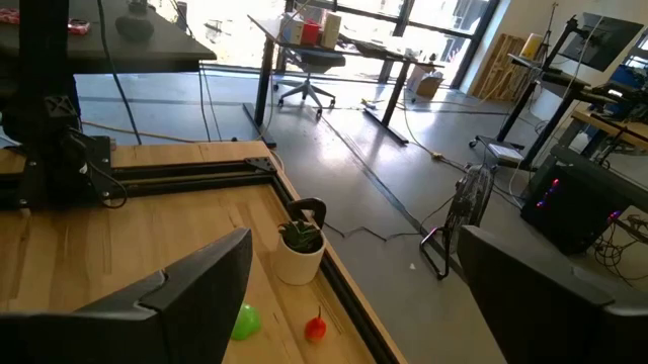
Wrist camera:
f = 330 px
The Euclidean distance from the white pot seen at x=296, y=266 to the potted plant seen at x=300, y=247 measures 3.0 cm.
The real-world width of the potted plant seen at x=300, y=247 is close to 7.1 cm.
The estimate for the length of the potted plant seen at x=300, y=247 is 10.2 cm.
